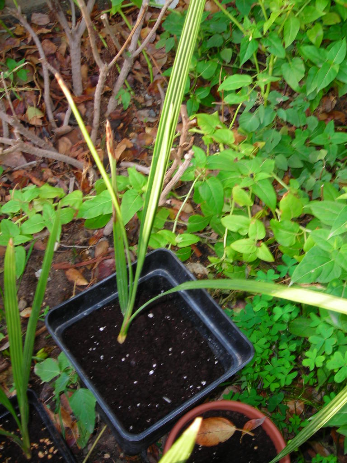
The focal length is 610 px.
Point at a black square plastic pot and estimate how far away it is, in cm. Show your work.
Position in the image: (198, 349)
Edges: (63, 350), (251, 347)
Apparent size = √((251 − 63)² + (350 − 347)²) = 188 px
Physical size ≈ 19.5 cm
Depth = focal length × physical size / apparent size = 610 × 19.5 / 188 = 63.3 cm
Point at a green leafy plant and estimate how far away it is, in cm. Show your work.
Position in the image: (71, 393)
Edges: (49, 358), (91, 432)
Apparent size = √((91 − 49)² + (432 − 358)²) = 85 px
Physical size ≈ 9.1 cm
Depth = focal length × physical size / apparent size = 610 × 9.1 / 85 = 65.3 cm
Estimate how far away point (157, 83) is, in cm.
89.5
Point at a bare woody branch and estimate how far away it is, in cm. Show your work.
Position in the image: (43, 58)
Edges: (19, 7), (56, 127)
Apparent size = √((56 − 19)² + (127 − 7)²) = 126 px
Physical size ≈ 16.4 cm
Depth = focal length × physical size / apparent size = 610 × 16.4 / 126 = 79.4 cm
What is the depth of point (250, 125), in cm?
75.4
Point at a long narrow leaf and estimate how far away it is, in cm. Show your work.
Position in the image: (96, 162)
Edges: (49, 66), (130, 281)
Apparent size = √((130 − 49)² + (281 − 66)²) = 230 px
Physical size ≈ 19.1 cm
Depth = focal length × physical size / apparent size = 610 × 19.1 / 230 = 50.7 cm
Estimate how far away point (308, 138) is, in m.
0.807
